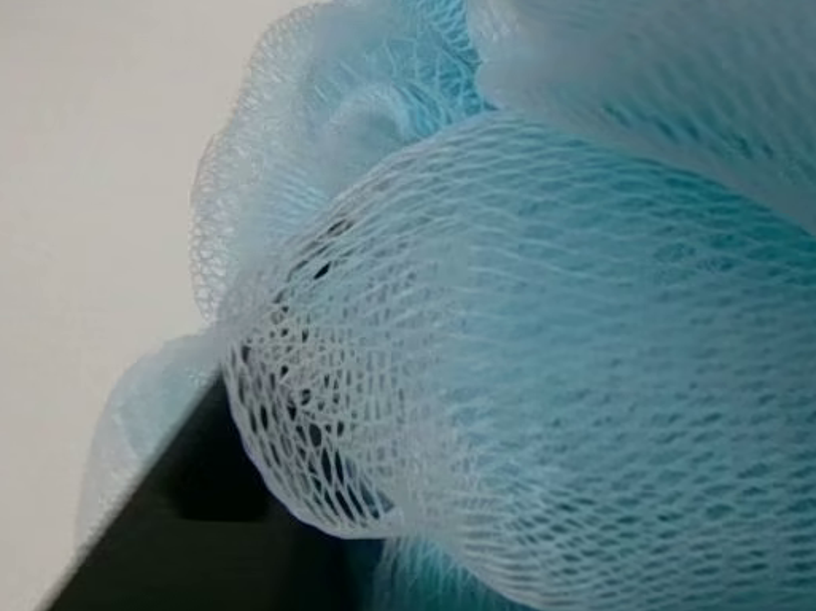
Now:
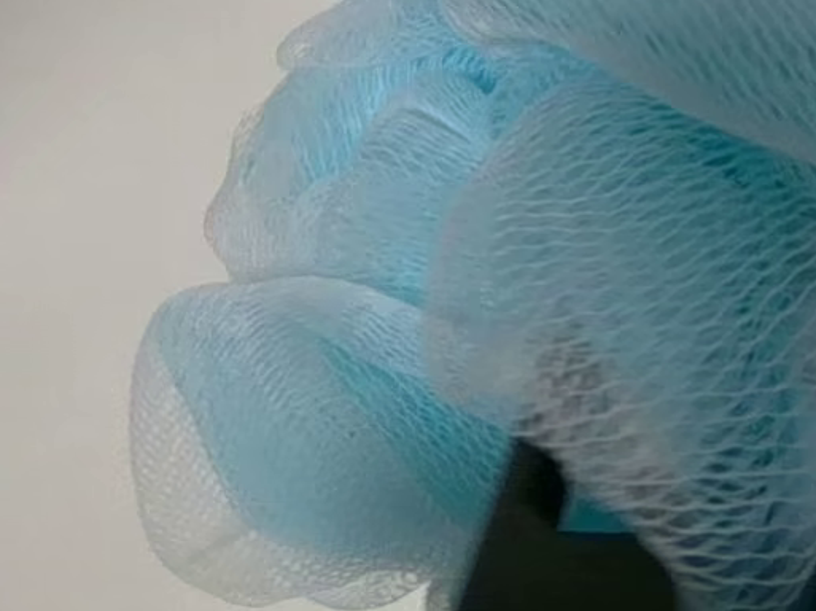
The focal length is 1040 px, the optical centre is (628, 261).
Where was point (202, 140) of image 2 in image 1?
[27, 148]
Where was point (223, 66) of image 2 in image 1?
[61, 50]
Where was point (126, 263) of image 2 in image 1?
out of view
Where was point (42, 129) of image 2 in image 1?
out of view
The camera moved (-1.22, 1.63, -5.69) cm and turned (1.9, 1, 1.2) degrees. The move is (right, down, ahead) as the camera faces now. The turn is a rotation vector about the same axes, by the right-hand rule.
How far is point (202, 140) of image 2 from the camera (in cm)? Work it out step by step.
Same point in image 1: (27, 148)
Lens distortion: small
Without the rotation = (27, 148) rotated by (-1.9, -1, -1.2) degrees = (2, 195)
Parallax in x = 2 - 202 = -200 px
Pixels from centre = 2 - 628 = -626 px
Depth = (focal length * move right - pixels from centre * move ahead) / parallax = (1040 * (-1.22) - (-626) * (-5.69)) / (-200) = (-1268.8 - 3561.94) / (-200) = -4830.74 / (-200) = 24.2 cm
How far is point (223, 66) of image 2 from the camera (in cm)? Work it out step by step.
Same point in image 1: (61, 50)
Lens distortion: small
Without the rotation = (61, 50) rotated by (-1.9, -1, -1.2) degrees = (37, 96)
Parallax in x = 37 - 223 = -186 px
Pixels from centre = 37 - 628 = -591 px
Depth = (focal length * move right - pixels from centre * move ahead) / parallax = (1040 * (-1.22) - (-591) * (-5.69)) / (-186) = (-1268.8 - 3362.79) / (-186) = -4631.59 / (-186) = 24.9 cm
